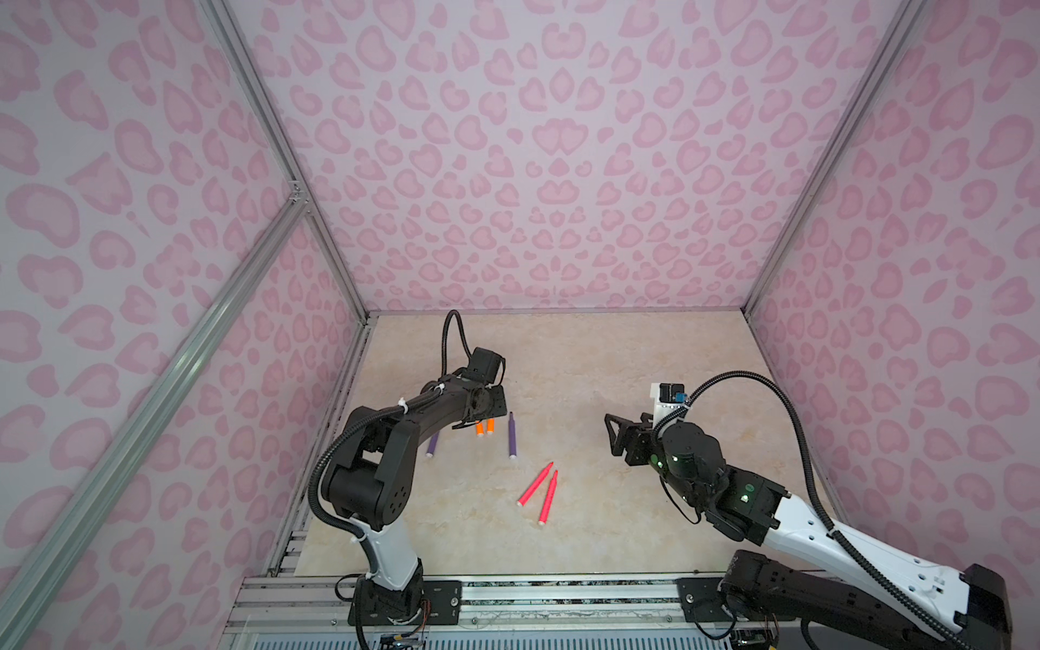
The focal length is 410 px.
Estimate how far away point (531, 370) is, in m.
1.095
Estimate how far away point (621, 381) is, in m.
1.072
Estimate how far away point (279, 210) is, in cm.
88.6
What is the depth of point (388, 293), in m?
1.214
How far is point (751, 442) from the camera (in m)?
0.965
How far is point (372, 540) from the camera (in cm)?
54.2
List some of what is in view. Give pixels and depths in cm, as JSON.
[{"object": "aluminium front rail frame", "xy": [580, 613], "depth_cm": 73.9}]
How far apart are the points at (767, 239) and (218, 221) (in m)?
1.239
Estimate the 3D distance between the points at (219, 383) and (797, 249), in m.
1.329
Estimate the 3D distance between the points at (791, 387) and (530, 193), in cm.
85.6
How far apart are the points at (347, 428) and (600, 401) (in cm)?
65.6
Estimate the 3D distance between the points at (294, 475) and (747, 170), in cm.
126.2
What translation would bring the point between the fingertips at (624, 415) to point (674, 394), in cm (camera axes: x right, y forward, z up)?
5.3, -11.7, 5.3
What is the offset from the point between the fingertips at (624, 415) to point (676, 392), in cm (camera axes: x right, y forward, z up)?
5.6, -11.6, 5.6
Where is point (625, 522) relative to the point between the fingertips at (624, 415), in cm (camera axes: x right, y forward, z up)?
2.2, 8.8, -23.7
